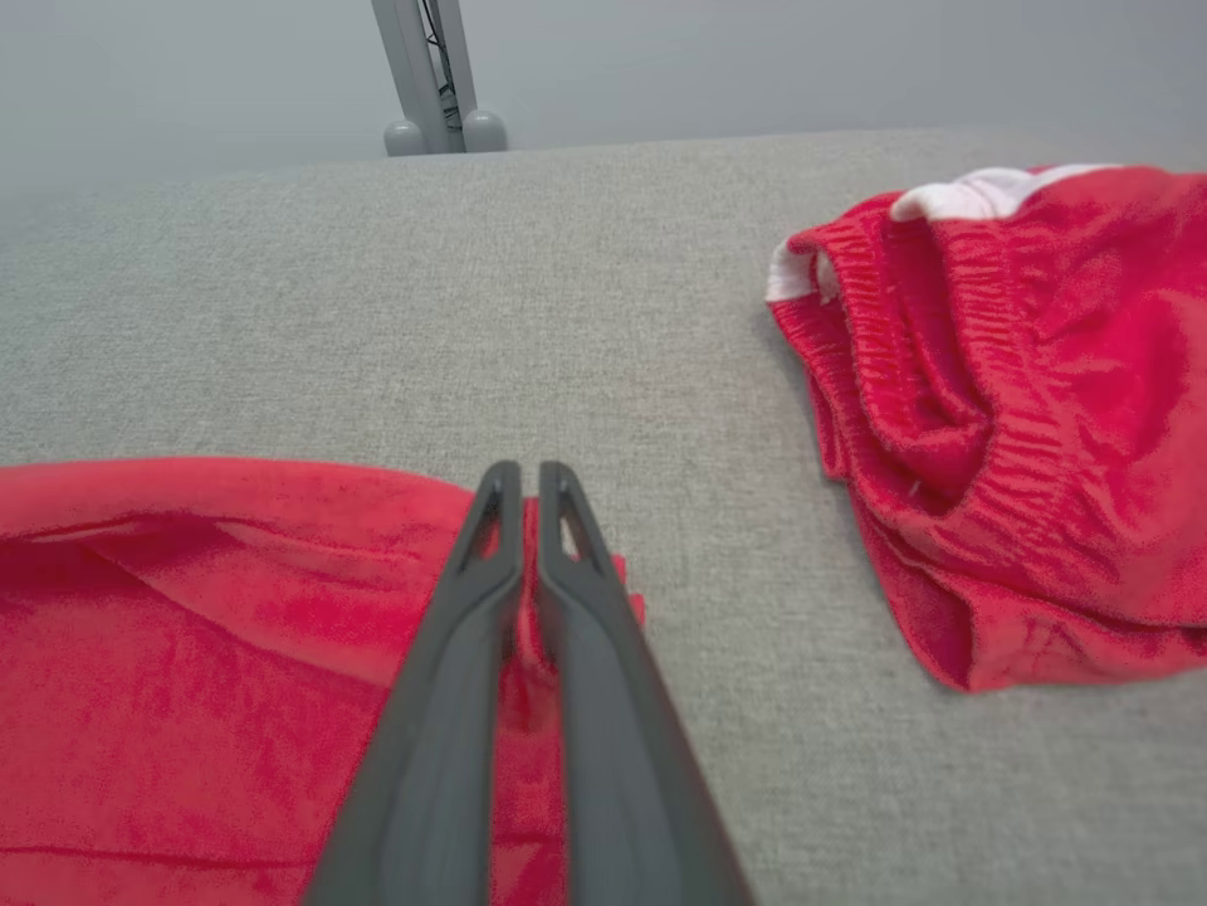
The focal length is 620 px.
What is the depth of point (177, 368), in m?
0.22
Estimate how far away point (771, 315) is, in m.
0.21
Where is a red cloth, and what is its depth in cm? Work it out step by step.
Pixel: (1060, 325)
Endpoints: (1047, 170), (1082, 682)
Apparent size = √((1082 - 1047)² + (682 - 170)²) = 513 px
Real size ≈ 11.7 cm
Depth = focal length · real size / apparent size = 620 · 11.7 / 513 = 14.1 cm
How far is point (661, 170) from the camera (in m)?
0.28
